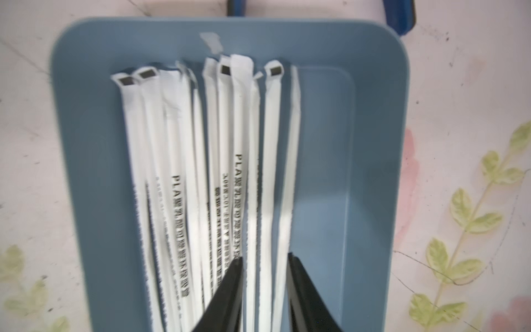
### Compared with the jaws, is the blue tray at [349, 57] on the left or the right?
right

### State the up/down offset of the blue tray at [349, 57] from the gripper's pointing line in the tool frame. Use meters.
up 0.092

### In the approach direction, what's the distance between the fingertips and the blue tray at [349, 57] (meters)? Just the number.
0.078

